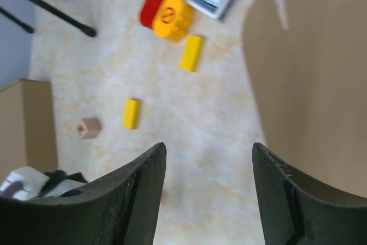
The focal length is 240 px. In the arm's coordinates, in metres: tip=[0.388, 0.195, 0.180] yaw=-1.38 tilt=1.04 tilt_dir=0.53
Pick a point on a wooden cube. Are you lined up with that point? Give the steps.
Wooden cube: pixel (89, 127)
Going straight down, the gripper lands at: (276, 142)
Gap right in the image ≈ -0.346 m
Gap up in the image ≈ 0.021 m
Image right, in the arm's axes = (cos(yaw), sin(yaw)) = (cos(-1.38), sin(-1.38)) = (0.190, -0.982)
Image up, in the arm's axes = (-sin(yaw), cos(yaw)) = (0.982, 0.190)
Move = gap right × image right + gap up × image up = -0.346 × (0.190, -0.982) + 0.021 × (0.982, 0.190) = (-0.045, 0.344) m
New position = tip + move = (0.388, 0.195) + (-0.045, 0.344) = (0.343, 0.539) m
Length of the move = √((-0.045)² + 0.344²) = 0.347 m
Lined up (within 0.02 m)? 0.347 ≥ 0.02, so no
